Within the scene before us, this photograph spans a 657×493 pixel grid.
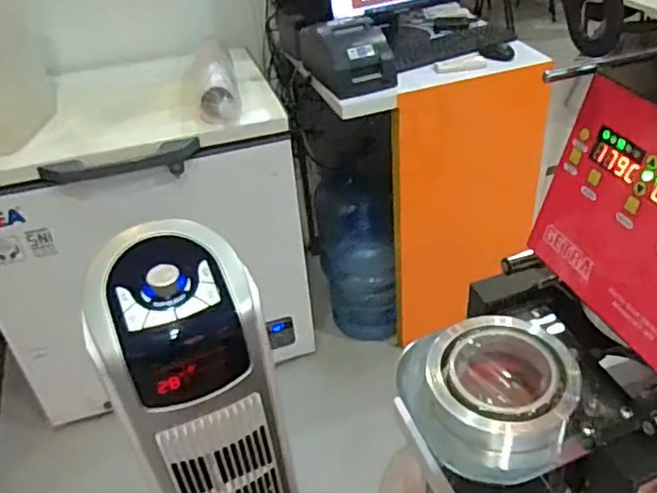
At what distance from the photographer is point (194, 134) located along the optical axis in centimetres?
152.5

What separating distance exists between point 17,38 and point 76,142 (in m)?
0.247

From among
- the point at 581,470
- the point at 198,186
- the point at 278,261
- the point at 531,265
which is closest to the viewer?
the point at 581,470

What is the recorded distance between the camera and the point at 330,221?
2.321m

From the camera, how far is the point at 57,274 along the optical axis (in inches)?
63.16

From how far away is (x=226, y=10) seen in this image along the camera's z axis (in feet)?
6.603

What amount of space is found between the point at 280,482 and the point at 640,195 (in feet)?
1.841

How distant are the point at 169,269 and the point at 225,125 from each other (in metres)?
0.946

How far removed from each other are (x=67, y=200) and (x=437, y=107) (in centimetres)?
172.4

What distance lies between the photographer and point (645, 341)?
1.497 feet

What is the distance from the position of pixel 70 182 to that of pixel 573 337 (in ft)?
4.086

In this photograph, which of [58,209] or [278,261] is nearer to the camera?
[58,209]

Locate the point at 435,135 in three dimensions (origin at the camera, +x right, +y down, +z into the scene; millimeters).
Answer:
(493, -507, 2804)

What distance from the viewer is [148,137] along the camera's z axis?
151.7 cm

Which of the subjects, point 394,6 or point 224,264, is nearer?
point 224,264

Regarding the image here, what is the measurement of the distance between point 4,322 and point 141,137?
611 millimetres

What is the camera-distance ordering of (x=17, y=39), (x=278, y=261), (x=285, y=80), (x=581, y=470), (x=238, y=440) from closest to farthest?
(x=581, y=470)
(x=238, y=440)
(x=17, y=39)
(x=278, y=261)
(x=285, y=80)

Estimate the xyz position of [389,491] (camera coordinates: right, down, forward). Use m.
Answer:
(0.135, 0.525, 1.341)

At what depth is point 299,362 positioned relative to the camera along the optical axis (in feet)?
6.695

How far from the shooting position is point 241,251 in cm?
168.7

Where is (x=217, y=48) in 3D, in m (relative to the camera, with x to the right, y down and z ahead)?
(-0.304, -0.557, 1.778)

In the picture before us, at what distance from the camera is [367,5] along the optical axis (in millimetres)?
1695
